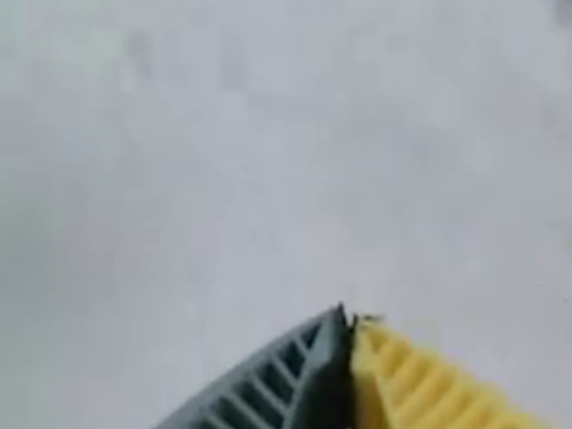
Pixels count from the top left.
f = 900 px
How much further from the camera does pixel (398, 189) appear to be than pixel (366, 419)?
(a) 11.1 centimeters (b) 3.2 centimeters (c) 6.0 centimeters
(a) 11.1 centimeters
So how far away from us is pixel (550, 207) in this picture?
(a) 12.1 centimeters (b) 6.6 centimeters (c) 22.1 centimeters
(c) 22.1 centimeters
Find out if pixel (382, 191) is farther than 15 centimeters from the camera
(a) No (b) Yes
(b) Yes
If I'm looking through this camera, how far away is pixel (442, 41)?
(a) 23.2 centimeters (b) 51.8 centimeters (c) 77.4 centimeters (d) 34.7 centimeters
(a) 23.2 centimeters
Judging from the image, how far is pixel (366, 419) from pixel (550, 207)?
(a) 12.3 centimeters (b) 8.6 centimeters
(a) 12.3 centimeters
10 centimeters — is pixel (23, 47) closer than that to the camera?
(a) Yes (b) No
(b) No
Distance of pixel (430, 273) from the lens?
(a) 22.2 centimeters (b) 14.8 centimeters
(a) 22.2 centimeters
